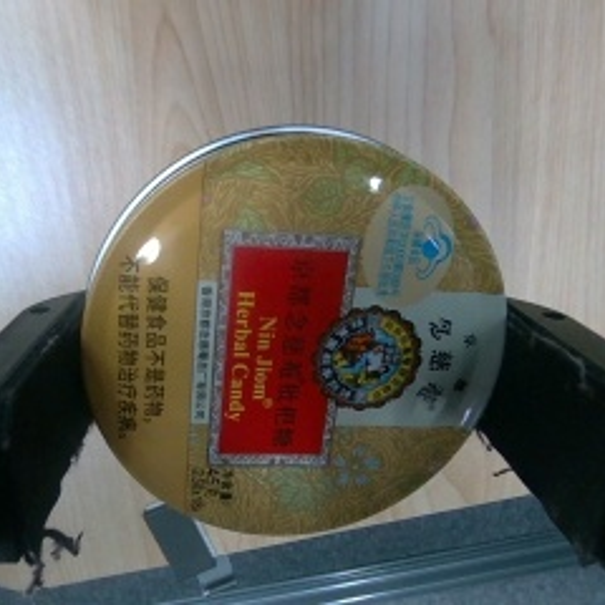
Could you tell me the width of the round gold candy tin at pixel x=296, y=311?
66 mm.
